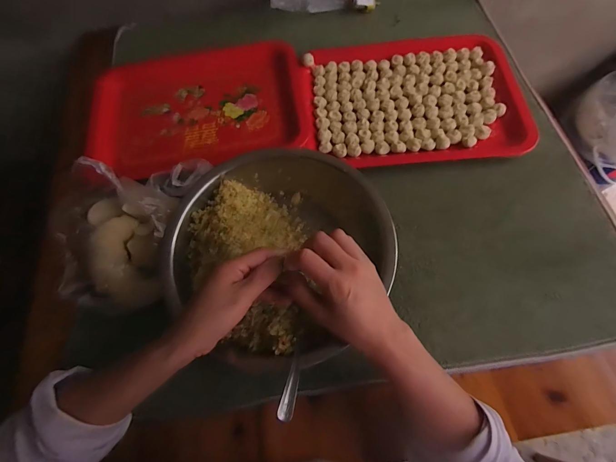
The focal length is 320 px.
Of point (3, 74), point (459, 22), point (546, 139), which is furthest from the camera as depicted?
point (3, 74)

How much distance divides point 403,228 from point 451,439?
0.262 m

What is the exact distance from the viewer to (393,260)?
15.04 inches

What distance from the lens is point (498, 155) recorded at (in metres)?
0.498

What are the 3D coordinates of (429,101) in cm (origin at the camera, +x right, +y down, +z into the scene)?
(20.5, -21.8, 54.6)

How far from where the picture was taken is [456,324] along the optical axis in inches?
16.31

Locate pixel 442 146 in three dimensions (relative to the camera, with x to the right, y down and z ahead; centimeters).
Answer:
(21.3, -13.4, 51.4)

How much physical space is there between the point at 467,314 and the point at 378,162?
254 millimetres

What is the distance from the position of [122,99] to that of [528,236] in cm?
71.9

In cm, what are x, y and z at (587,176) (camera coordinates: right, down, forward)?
(41.9, -8.2, 48.5)

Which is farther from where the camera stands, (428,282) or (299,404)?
(428,282)

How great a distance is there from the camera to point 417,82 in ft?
1.874

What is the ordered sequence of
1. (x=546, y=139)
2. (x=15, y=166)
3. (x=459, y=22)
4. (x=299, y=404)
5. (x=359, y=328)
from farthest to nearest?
1. (x=15, y=166)
2. (x=459, y=22)
3. (x=546, y=139)
4. (x=299, y=404)
5. (x=359, y=328)

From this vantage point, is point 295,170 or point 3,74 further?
point 3,74

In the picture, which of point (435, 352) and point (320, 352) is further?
point (435, 352)

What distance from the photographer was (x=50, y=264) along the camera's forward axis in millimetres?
447

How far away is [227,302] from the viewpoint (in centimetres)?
29.4

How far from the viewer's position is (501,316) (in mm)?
416

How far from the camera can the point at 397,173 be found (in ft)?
1.672

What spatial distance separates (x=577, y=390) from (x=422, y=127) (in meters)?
0.413

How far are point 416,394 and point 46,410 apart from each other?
0.331 metres

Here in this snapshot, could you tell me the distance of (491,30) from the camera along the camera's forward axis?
65.1 centimetres

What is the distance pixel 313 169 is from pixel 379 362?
0.275 m
